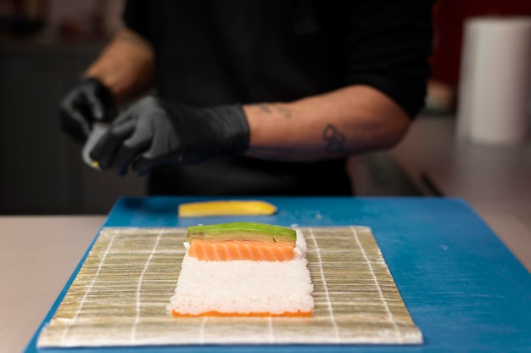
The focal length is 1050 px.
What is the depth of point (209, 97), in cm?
133.1
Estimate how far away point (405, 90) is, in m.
1.261
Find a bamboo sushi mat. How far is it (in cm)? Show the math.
Pixel: (153, 274)
Opposite edges: (64, 298), (400, 298)
Size in pixels = 400 - 64 = 336 px
Real size ≈ 29.1 cm
Depth = focal length · real size / size in pixels = 1050 · 29.1 / 336 = 90.9 cm
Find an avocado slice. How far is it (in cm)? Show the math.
Pixel: (243, 232)
Opposite edges: (187, 232), (296, 233)
Size in pixels = √((296 - 187)² + (233 - 232)²) = 109 px
Real size ≈ 10.3 cm
Depth = focal length · real size / size in pixels = 1050 · 10.3 / 109 = 99.2 cm
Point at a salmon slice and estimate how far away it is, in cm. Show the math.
Pixel: (246, 315)
Opposite edges: (171, 313), (310, 315)
Size in pixels = √((310 - 171)² + (315 - 313)²) = 139 px
Real size ≈ 11.7 cm
Depth = focal length · real size / size in pixels = 1050 · 11.7 / 139 = 88.4 cm
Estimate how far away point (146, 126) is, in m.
1.129
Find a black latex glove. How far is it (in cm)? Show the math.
Pixel: (170, 136)
Opposite edges: (95, 146), (248, 126)
Size in pixels = √((248 - 95)² + (146 - 126)²) = 154 px
Real size ≈ 16.7 cm
Depth = focal length · real size / size in pixels = 1050 · 16.7 / 154 = 113.9 cm
